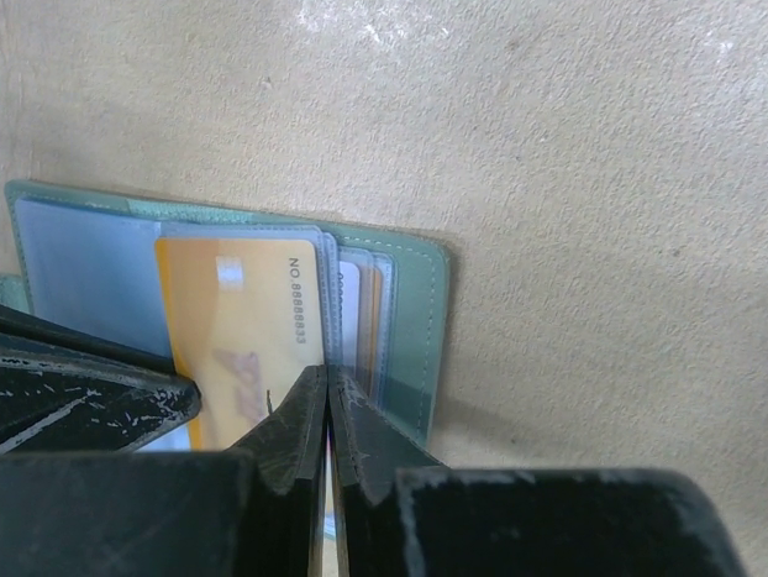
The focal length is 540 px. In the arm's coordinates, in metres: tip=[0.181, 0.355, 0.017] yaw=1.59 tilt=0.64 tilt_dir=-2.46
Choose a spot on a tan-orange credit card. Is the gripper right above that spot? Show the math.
Tan-orange credit card: pixel (237, 283)
Spot straight below the gripper: (347, 365)
Gap right in the image ≈ -0.032 m
Gap up in the image ≈ 0.024 m
Image right, in the arm's axes = (cos(yaw), sin(yaw)) = (cos(1.59), sin(1.59)) = (-0.019, 1.000)
Image up, in the arm's axes = (-sin(yaw), cos(yaw)) = (-1.000, -0.019)
Move = gap right · image right + gap up · image up = -0.032 · (-0.019, 1.000) + 0.024 · (-1.000, -0.019) = (-0.023, -0.032) m
New position = tip + move = (0.181, 0.355) + (-0.023, -0.032) = (0.158, 0.323) m
Distance to move = √((-0.023)² + (-0.032)²) = 0.039 m
Lined up (within 0.02 m)? 0.039 ≥ 0.02, so no
